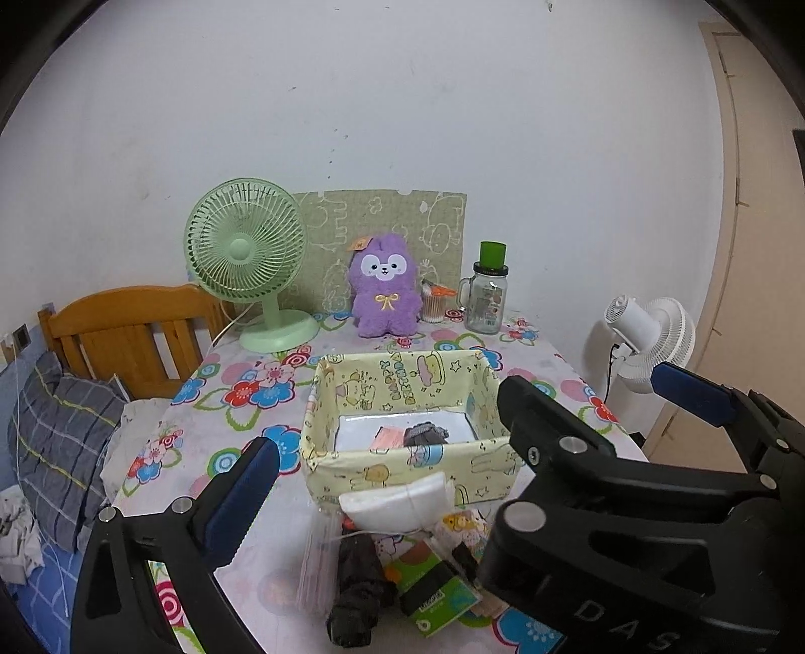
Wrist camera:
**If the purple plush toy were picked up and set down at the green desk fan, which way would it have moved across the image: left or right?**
left

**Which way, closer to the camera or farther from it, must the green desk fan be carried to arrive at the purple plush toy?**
farther

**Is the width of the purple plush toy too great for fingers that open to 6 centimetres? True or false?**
true

